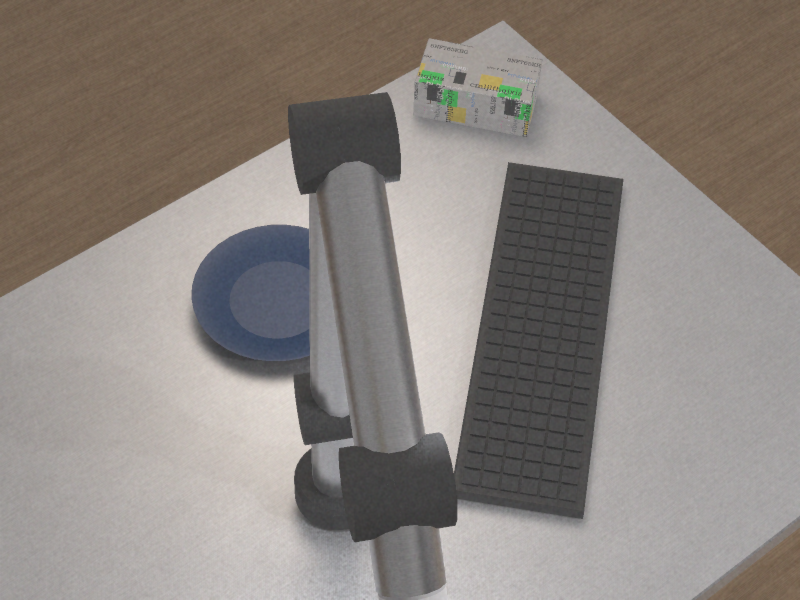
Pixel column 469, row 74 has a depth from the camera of 189 cm.
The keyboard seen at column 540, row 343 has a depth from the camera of 172 cm.
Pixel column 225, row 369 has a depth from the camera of 171 cm.
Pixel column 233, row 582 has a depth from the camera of 157 cm.
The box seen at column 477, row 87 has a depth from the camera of 188 cm.
